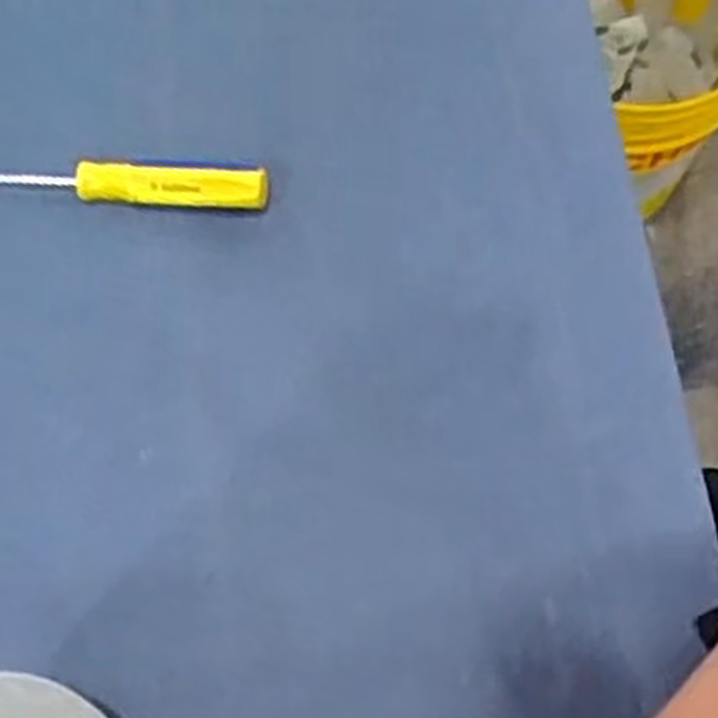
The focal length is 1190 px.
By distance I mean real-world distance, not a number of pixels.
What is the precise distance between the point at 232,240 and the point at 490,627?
0.27 m

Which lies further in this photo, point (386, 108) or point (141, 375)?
point (386, 108)

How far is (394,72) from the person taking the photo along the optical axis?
2.519 ft

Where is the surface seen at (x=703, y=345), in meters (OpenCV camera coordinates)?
(0.456, -0.018, 1.552)

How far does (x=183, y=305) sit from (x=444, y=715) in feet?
0.90

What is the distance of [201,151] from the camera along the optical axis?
2.498 ft

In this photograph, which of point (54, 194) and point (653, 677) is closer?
point (653, 677)

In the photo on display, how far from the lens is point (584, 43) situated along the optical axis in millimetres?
780

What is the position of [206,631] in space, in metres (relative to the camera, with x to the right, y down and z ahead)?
(-0.080, 0.143, 0.637)

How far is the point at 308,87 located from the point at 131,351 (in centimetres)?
21.5

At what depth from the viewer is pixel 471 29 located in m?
0.77

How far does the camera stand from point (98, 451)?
0.69 metres

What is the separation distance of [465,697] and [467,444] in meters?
0.14

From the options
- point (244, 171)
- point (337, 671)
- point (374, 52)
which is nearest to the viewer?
point (337, 671)

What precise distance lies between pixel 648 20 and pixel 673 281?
340mm

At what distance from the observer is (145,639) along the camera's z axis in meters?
0.63

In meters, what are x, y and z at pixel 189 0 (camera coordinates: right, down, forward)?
(-0.115, -0.245, 0.805)

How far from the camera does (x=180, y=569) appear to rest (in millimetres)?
645

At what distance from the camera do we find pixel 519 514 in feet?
2.17

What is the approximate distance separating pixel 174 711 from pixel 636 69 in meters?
1.10

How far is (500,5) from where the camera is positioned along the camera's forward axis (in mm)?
784

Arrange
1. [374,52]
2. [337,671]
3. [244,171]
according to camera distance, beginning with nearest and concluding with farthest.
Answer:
[337,671] < [244,171] < [374,52]
